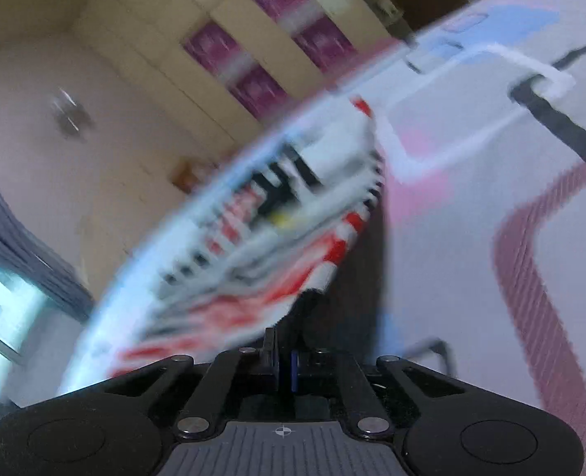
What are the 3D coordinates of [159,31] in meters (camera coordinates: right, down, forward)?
(-1.136, -1.859, 2.063)

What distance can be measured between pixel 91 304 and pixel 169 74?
2166 mm

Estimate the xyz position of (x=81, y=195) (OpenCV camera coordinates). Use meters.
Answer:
(-1.204, -0.267, 1.446)

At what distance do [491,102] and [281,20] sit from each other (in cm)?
250.7

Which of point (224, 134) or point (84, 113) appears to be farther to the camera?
point (224, 134)

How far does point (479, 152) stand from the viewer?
0.230m

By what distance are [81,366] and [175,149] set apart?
210.9cm

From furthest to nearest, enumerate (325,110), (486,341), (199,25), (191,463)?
1. (199,25)
2. (325,110)
3. (486,341)
4. (191,463)

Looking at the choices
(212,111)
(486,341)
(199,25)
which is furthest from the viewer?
(212,111)

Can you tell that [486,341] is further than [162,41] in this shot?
No

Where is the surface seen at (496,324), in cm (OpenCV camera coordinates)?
(11.4, 4.5, 13.8)

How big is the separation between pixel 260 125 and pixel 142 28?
1495 mm

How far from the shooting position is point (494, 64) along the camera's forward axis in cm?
30.2

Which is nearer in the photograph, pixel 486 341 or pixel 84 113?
pixel 486 341

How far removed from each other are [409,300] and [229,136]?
282.6cm

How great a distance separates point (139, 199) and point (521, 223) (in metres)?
1.992

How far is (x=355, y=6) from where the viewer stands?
6.585ft

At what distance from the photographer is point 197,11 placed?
1.998m

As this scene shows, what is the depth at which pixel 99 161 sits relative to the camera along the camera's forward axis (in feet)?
5.498

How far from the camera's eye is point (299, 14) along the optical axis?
2070 mm

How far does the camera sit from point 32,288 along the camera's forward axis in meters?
1.013

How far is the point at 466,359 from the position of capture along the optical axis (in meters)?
0.138

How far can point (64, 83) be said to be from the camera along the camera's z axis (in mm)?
1635
